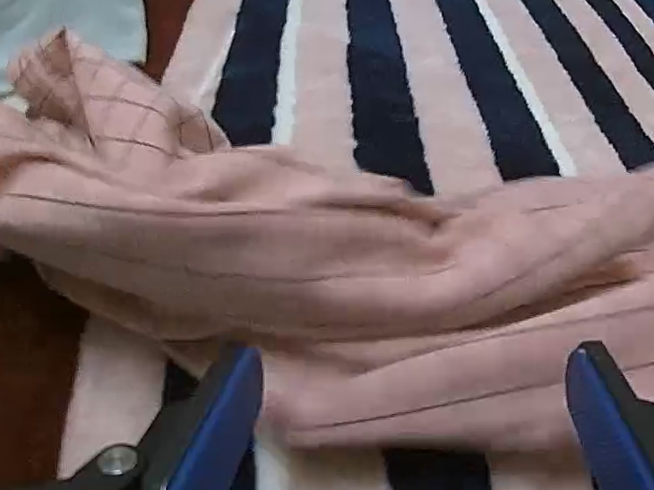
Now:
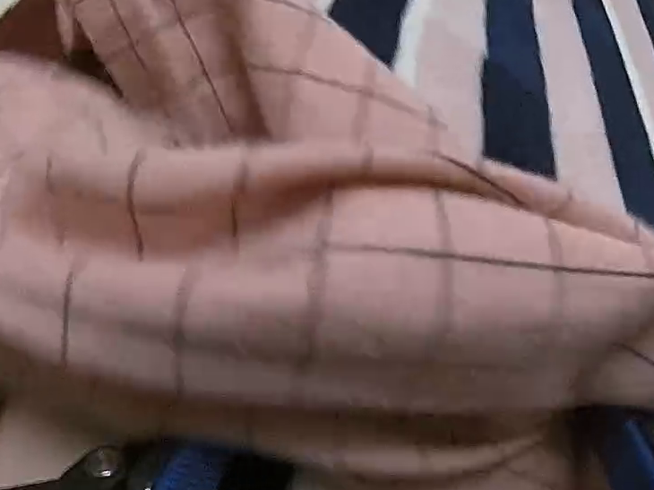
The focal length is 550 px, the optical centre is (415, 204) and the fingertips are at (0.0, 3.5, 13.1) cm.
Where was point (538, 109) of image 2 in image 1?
[397, 68]
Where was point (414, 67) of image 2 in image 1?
[293, 72]
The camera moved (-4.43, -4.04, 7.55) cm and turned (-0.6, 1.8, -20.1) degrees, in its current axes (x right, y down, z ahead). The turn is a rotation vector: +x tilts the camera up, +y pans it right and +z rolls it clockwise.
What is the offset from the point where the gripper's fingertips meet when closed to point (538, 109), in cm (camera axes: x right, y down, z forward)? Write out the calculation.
Same point in image 1: (397, 68)
Lens distortion: small
With the camera's turn undone = (397, 68) rotated by (0.6, -1.8, 20.1) degrees = (429, 61)
Shift in x = 429 - 538 = -109 px
Pixels from centre = 429 - 415 = 14 px
Depth = (focal length × move right - pixels from centre × move ahead) / shift = (550 × (-4.43) - 14 × 7.55) / (-109) = (-2436.5 - 105.7) / (-109) = -2542.2 / (-109) = 23.3 cm
Right of the camera ≈ 5.4 cm
Down from the camera ≈ -4.2 cm
From the fingertips = (right, down, depth) - fingertips = (5.4, -4.2, 23.3) - (0.0, 3.5, 13.1) = (5.4, -7.7, 10.2) cm
Between the fingers? no
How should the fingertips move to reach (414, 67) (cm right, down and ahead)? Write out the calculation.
Same point in image 1: (293, 72)
Lens distortion: small
With the camera's turn undone = (293, 72) rotated by (0.6, -1.8, 20.1) degrees = (329, 28)
Shift in x = 329 - 414 = -85 px
Pixels from centre = 329 - 415 = -86 px
Depth = (focal length × move right - pixels from centre × move ahead) / shift = (550 × (-4.43) - (-86) × 7.55) / (-85) = (-2436.5 - (-649.3)) / (-85) = -1787.2 / (-85) = 21.0 cm
Right of the camera = (x - centre x) × depth / focal length = (414 - 415) × 21.0 / 550 = 0.0 cm
Down from the camera = (y - centre y) × depth / focal length = (67 - 204) × 21.0 / 550 = -5.2 cm
From the fingertips = (right, down, depth) - fingertips = (0.0, -5.2, 21.0) - (0.0, 3.5, 13.1) = (0.0, -8.7, 7.9) cm
Between the fingers? no
